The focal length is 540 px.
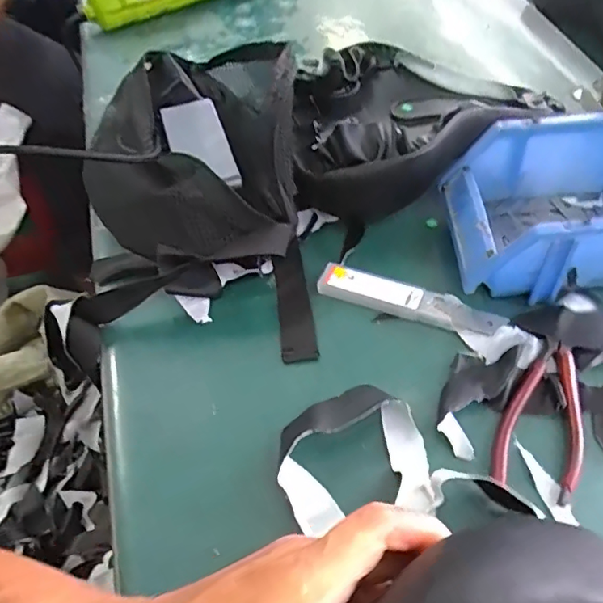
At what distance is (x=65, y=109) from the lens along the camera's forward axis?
37.83 inches

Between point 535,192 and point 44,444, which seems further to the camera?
point 44,444

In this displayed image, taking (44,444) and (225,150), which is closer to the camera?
(225,150)

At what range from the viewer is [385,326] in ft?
1.308

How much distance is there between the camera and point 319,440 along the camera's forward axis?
13.43 inches

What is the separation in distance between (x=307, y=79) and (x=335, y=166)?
12.2cm

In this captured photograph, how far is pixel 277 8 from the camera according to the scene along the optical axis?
2.638ft

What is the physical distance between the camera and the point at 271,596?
6.67 inches

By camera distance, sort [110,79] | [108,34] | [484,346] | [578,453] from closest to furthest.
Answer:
[578,453]
[484,346]
[110,79]
[108,34]

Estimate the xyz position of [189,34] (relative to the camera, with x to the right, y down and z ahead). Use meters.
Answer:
(-0.141, -0.341, 0.750)

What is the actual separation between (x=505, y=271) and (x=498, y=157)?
4.35 inches

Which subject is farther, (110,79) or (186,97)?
(110,79)

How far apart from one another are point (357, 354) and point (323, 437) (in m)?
0.073

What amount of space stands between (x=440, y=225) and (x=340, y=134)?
0.392 feet

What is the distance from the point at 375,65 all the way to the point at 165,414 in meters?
0.373

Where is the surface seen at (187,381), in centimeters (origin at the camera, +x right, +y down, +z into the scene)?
(-8.2, 5.9, 39.4)

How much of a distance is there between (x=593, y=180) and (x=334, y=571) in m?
0.417

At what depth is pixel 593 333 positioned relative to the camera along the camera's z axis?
0.362 m

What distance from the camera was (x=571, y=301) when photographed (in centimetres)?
38.0

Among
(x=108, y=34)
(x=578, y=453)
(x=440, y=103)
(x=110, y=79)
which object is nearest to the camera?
(x=578, y=453)

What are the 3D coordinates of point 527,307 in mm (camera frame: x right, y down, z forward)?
(170, 5, 391)

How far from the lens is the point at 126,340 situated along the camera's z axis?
422 millimetres

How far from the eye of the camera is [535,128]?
1.348ft
